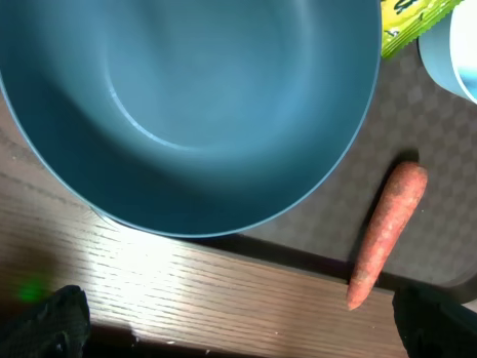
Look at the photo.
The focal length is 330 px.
> Suppose the carrot was the goal and the gripper had been traveling to the left as the camera sees it. Has it stopped short or overshot?
overshot
> Where should a robot be, left or right of the carrot, to pull it away from the side edge of the picture it's nearest?
left
> The yellow-green snack packet at pixel column 410, row 15 lands on which side, right or left, if the image is flipped top-to-bottom?
right
> A person stands in front of the camera, facing it. Which of their hands, left or right, is nearer to the yellow-green snack packet at pixel column 410, row 15?
left
